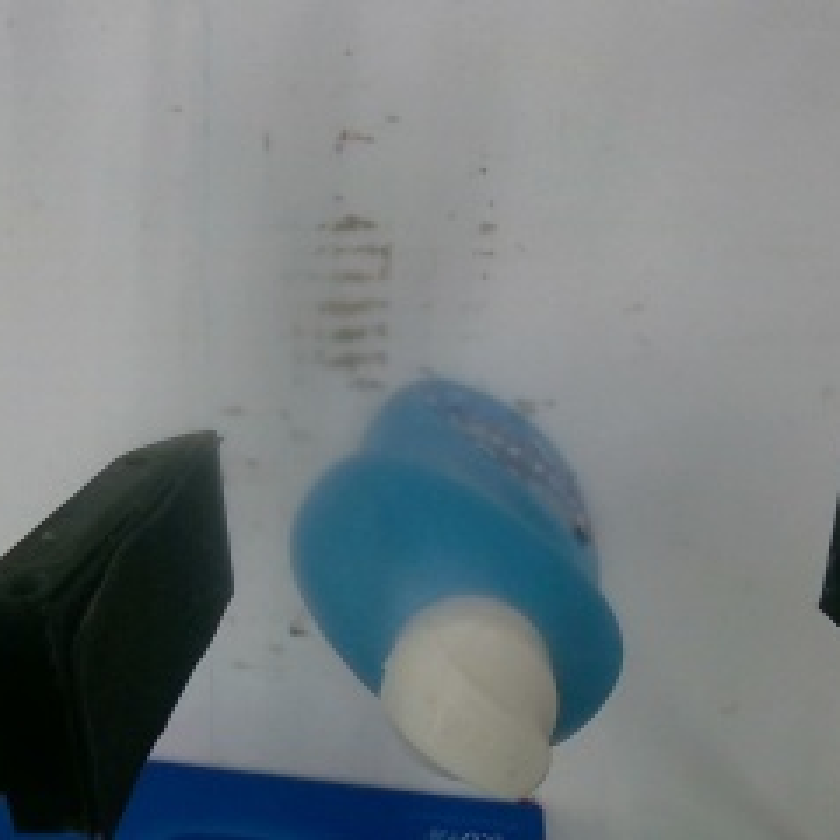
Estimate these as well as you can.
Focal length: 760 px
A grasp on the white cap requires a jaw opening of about 3.2cm.
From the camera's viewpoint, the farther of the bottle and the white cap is the bottle.
